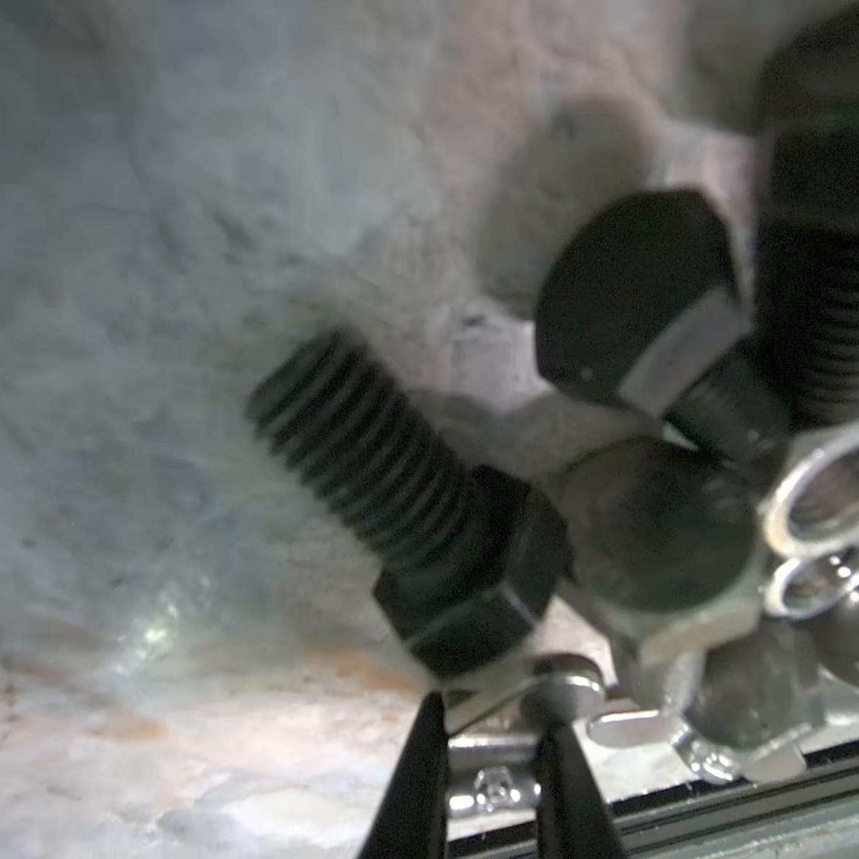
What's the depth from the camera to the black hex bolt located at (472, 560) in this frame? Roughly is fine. It's about 2 inches away.
